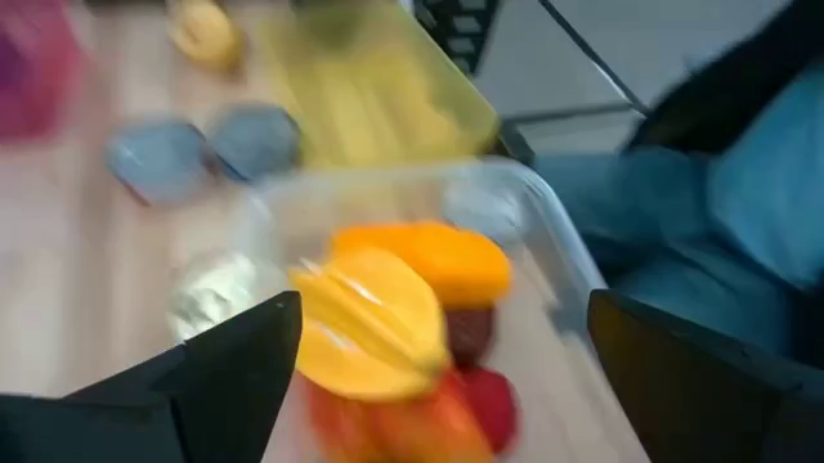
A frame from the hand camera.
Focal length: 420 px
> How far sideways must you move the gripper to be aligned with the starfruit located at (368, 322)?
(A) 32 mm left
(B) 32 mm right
A
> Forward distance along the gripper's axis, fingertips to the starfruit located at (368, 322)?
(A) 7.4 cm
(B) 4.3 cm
A
